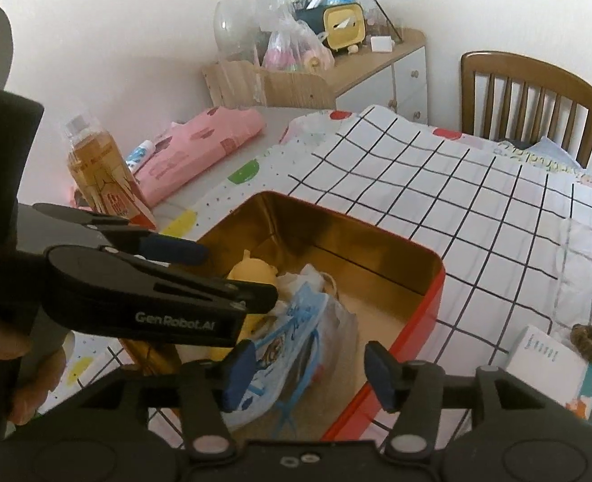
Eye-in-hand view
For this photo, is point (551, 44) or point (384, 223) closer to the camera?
point (384, 223)
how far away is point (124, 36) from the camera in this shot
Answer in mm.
approximately 534 millimeters
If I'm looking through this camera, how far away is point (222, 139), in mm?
approximately 504 millimeters
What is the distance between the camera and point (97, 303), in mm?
approximately 100 millimeters
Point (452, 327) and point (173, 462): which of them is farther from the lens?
point (452, 327)
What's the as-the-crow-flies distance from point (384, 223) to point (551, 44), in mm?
approximately 897 millimeters
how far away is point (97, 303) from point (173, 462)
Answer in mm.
approximately 73 millimeters
